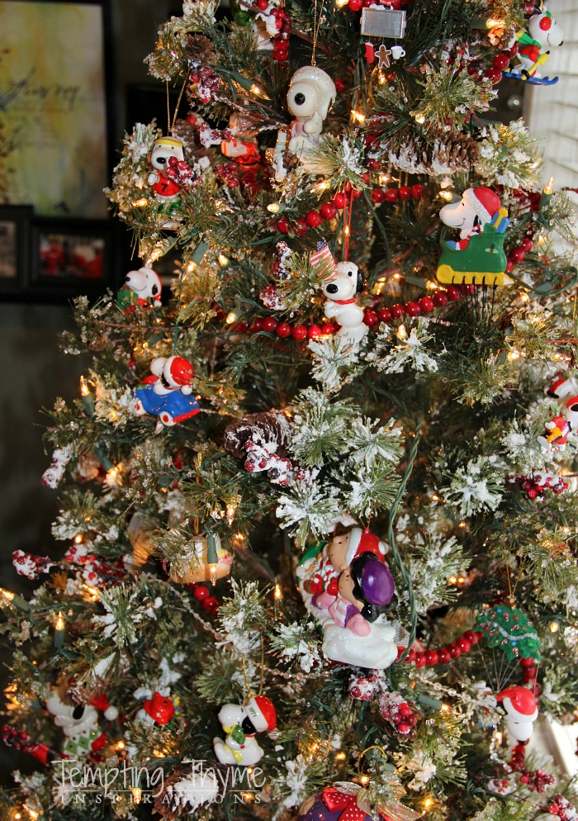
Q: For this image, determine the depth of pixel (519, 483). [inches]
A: 34.5 inches.
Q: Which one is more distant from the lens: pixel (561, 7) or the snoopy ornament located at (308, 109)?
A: Pixel (561, 7).
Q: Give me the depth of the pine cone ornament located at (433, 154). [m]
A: 0.782 metres.
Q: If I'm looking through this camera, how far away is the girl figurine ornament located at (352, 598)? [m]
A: 0.787 metres.
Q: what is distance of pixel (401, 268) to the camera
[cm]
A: 88.9 centimetres.
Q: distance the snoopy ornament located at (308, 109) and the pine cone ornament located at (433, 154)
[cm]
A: 10.1 centimetres.
